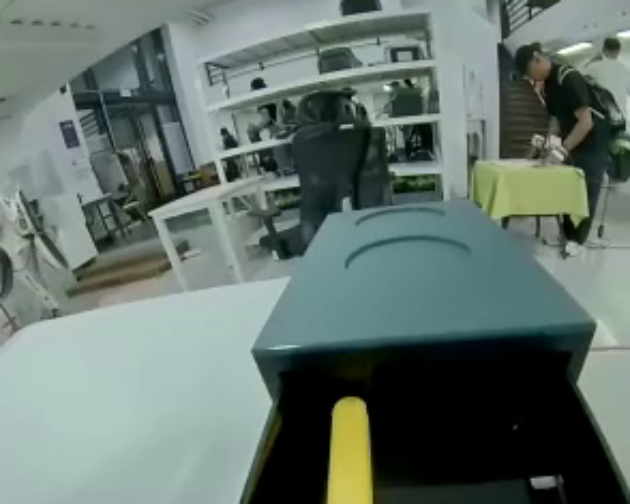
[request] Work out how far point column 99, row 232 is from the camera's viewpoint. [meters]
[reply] Approx. 5.133 meters.
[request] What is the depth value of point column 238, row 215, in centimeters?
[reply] Approx. 351.4 centimeters.
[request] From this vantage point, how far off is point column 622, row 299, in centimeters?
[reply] Approx. 144.8 centimeters.
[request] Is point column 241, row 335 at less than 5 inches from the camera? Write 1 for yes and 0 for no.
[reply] 0
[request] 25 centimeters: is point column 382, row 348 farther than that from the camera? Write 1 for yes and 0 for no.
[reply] 0
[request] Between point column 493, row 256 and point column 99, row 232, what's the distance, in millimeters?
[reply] Approx. 6178 millimeters.
